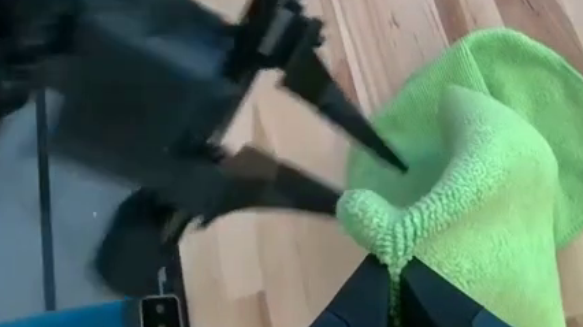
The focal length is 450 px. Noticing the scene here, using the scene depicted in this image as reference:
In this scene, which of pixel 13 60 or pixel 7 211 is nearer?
pixel 13 60

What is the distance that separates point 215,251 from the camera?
43.4 cm

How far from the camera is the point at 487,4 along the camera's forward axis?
1.118 feet

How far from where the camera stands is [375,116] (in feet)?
1.194

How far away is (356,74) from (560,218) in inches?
8.01

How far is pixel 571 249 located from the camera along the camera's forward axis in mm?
274

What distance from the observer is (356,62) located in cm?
39.4

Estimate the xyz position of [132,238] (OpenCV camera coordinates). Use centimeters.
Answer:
(-6.0, 2.9, 17.6)

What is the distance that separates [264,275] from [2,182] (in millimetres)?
2003

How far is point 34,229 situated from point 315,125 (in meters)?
1.791

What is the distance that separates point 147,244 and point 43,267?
186.2cm

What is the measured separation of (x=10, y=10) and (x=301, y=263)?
292 millimetres

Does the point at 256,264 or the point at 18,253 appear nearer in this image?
the point at 256,264

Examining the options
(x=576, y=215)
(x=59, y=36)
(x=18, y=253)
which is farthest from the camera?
(x=18, y=253)

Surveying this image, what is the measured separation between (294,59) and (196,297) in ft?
1.078

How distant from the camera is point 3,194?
1996mm

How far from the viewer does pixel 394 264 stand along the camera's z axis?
0.094 m

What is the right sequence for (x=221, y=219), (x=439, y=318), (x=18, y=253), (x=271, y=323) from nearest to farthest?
1. (x=439, y=318)
2. (x=271, y=323)
3. (x=221, y=219)
4. (x=18, y=253)

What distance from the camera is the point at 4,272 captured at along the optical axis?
1887mm

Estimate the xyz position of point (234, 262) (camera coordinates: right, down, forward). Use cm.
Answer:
(-5.2, 9.3, 41.9)

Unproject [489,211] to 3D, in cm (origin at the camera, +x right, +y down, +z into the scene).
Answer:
(6.0, 1.4, 12.8)

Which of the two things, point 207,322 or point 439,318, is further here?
point 207,322

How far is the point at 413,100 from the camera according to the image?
33.7cm
